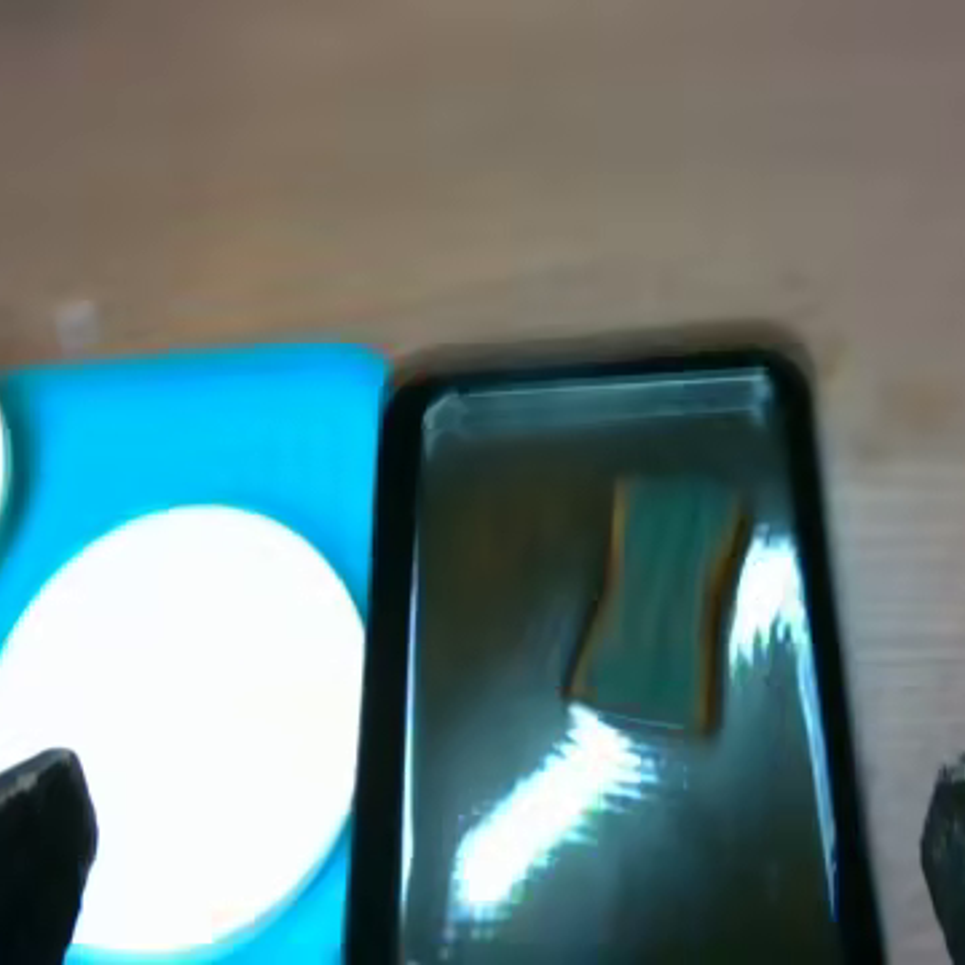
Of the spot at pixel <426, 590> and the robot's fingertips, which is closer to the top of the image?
the spot at pixel <426, 590>
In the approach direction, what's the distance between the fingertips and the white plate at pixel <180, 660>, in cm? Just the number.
25.5
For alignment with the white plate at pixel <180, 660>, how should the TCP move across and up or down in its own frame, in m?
left 0.150 / down 0.170
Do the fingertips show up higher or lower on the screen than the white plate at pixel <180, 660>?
lower
